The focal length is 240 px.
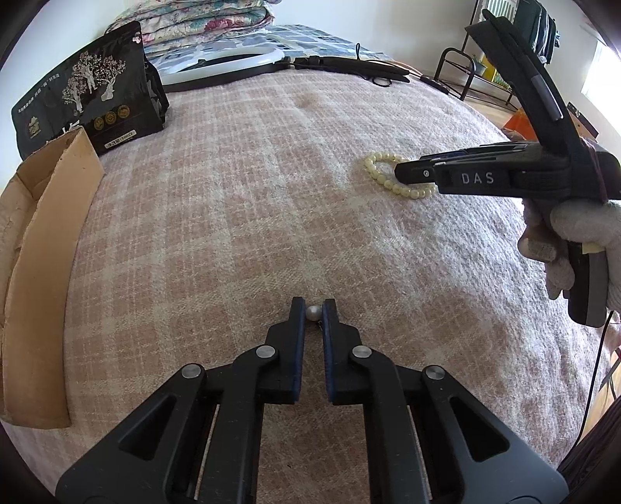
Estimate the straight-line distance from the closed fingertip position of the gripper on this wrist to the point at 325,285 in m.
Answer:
0.015

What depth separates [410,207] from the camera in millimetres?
173

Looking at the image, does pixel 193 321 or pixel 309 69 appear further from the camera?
pixel 309 69

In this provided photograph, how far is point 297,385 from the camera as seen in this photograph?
0.070 metres

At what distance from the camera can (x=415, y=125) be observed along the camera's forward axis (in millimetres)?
250

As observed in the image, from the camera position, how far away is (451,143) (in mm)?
240

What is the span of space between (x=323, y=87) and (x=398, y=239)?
0.264 m

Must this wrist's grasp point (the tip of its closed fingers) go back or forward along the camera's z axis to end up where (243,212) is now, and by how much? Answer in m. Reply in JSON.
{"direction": "forward", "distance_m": 0.028}

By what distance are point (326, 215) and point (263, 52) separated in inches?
18.48

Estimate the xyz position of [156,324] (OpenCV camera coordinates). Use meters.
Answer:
(-0.090, 0.046, 0.112)

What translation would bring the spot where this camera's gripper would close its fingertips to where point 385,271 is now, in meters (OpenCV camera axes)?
(0.046, -0.018, 0.012)

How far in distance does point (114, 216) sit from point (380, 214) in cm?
21.5

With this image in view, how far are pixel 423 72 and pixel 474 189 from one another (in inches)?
88.49

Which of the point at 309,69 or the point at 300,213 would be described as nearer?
the point at 300,213

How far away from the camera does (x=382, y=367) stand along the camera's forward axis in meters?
0.070

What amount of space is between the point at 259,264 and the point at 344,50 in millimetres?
689

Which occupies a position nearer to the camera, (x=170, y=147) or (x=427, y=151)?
(x=170, y=147)

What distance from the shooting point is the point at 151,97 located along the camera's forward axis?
18.3 cm

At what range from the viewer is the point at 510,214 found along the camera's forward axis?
18.5cm

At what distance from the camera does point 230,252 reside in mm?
141

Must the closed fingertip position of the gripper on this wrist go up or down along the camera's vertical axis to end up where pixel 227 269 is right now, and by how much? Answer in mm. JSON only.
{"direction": "up", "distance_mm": 20}

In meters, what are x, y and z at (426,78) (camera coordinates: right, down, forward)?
(0.248, -0.358, 0.379)

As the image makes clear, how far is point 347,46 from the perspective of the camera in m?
0.611

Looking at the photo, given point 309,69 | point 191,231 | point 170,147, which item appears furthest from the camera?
point 309,69

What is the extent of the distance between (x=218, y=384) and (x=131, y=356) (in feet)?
0.274

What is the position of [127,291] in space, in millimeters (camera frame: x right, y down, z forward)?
(-119, 31, 120)

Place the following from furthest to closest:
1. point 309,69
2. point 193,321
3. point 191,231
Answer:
point 309,69 → point 191,231 → point 193,321
